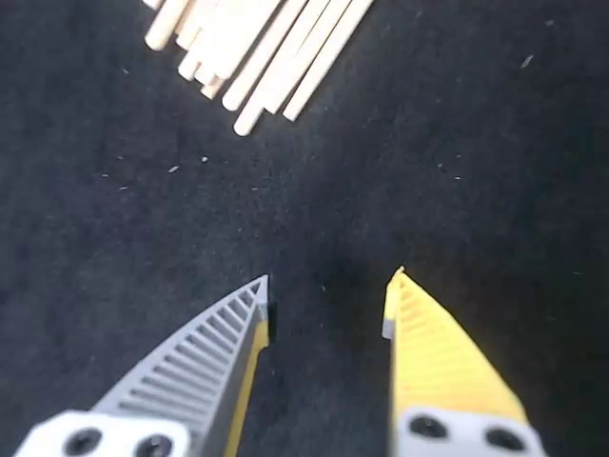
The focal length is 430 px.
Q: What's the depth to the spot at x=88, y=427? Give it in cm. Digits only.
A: 7.2
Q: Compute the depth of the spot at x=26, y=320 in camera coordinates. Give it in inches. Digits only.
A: 6.3
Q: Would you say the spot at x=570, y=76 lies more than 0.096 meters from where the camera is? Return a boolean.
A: True
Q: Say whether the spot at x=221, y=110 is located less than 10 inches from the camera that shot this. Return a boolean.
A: True
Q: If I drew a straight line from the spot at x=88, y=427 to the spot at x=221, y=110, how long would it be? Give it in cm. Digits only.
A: 10.9
